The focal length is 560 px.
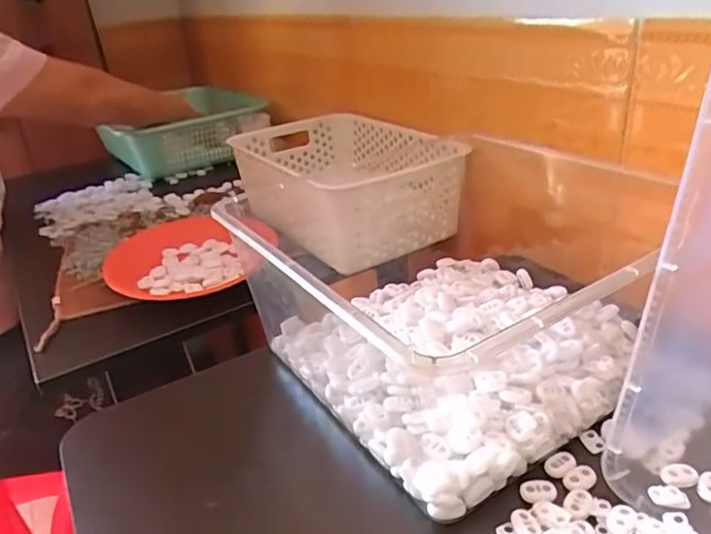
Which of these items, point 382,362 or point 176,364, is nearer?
point 382,362

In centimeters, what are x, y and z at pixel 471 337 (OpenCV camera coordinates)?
(9.3, 5.6, 45.1)

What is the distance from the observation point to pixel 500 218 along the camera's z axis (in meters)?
0.685

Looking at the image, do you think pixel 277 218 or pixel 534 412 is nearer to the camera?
pixel 534 412

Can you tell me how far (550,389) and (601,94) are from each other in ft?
1.065

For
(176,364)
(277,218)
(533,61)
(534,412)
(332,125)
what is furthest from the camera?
(533,61)

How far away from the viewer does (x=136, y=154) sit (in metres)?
0.924

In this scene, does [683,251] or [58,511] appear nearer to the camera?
[683,251]

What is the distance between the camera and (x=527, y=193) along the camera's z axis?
66.6cm

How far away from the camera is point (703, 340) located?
1.206 feet

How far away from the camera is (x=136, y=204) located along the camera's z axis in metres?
0.872

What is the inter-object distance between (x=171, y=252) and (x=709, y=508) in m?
0.567

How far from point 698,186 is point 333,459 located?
290mm

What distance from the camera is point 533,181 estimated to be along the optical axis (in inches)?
25.91

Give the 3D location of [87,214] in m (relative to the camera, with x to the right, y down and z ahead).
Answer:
(-0.405, -0.080, 0.853)

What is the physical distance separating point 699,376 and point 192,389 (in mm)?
382

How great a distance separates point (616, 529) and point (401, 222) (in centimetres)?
41.6

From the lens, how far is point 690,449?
0.373 metres

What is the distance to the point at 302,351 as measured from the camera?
19.14 inches

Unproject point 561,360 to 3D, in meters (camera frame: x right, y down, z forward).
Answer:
(0.152, 0.069, 0.418)

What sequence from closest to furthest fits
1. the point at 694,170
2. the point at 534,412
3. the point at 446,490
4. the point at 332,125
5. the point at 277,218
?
1. the point at 694,170
2. the point at 446,490
3. the point at 534,412
4. the point at 277,218
5. the point at 332,125

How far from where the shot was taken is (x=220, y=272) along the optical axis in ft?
2.023

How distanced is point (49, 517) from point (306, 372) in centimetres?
104.4
